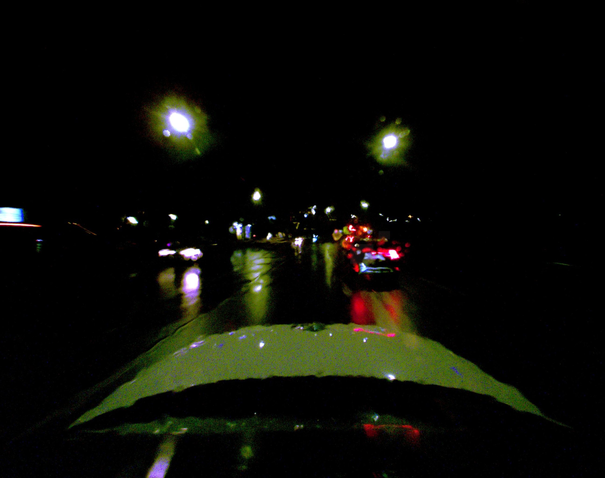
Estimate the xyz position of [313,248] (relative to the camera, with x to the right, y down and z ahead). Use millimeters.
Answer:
(1635, 2562, 55998)

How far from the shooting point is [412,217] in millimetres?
20266

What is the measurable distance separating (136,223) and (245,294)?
11.7 metres

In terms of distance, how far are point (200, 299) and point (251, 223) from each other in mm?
41937

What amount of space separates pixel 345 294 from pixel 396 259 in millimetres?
2206

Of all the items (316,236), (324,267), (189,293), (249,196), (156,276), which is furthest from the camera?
(316,236)

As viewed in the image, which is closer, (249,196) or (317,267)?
(317,267)

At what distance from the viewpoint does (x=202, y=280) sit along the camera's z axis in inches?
334

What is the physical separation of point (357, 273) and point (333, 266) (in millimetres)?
5245

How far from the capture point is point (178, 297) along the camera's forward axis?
6005mm

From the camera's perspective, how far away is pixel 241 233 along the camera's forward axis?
73108 mm

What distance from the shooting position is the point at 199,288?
23.8 ft

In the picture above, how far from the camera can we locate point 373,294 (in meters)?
7.26

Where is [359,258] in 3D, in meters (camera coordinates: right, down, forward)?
(1.77, 0.69, 7.57)

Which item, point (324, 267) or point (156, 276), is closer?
point (156, 276)

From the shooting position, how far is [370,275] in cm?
744

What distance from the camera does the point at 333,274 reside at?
9832 mm

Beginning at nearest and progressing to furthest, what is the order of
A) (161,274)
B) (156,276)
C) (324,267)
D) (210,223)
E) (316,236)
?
(156,276) < (161,274) < (324,267) < (316,236) < (210,223)

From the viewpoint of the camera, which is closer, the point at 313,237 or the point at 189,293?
the point at 189,293

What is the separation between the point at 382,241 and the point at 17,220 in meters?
25.3

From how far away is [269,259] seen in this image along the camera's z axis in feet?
54.9

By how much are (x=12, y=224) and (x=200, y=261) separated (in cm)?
1441

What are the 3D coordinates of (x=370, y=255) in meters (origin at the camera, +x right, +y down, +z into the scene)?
(2.09, 0.60, 7.47)
